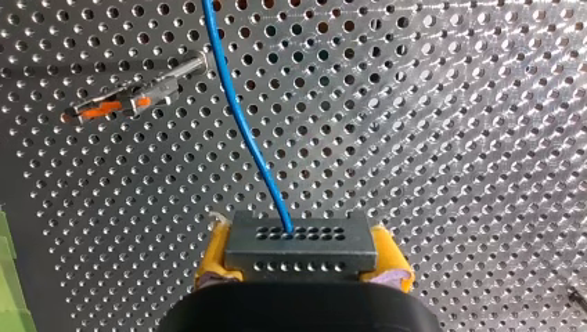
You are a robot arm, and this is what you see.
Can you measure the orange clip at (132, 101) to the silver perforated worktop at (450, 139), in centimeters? I get 26.1 centimetres.
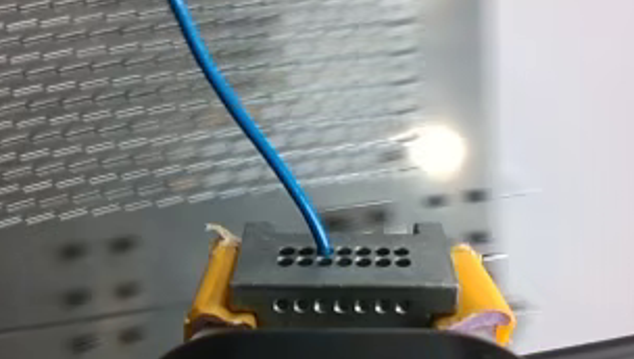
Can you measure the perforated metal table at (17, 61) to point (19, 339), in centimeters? I get 17.7 centimetres.
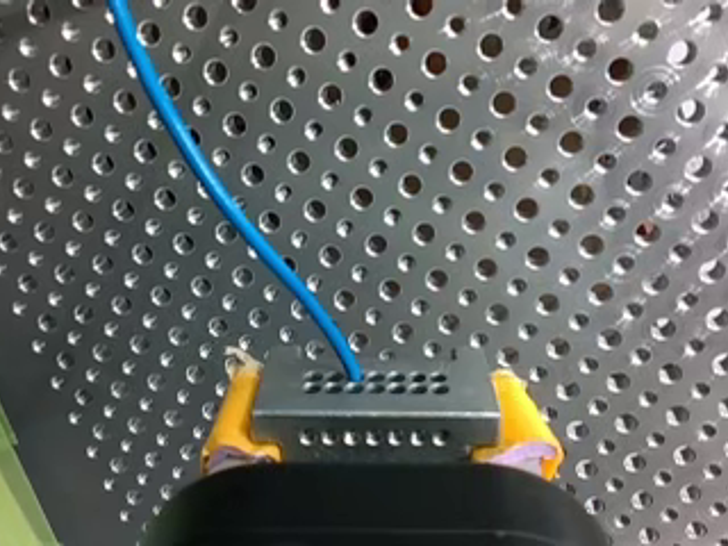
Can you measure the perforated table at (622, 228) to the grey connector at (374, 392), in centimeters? I get 17.5 centimetres.
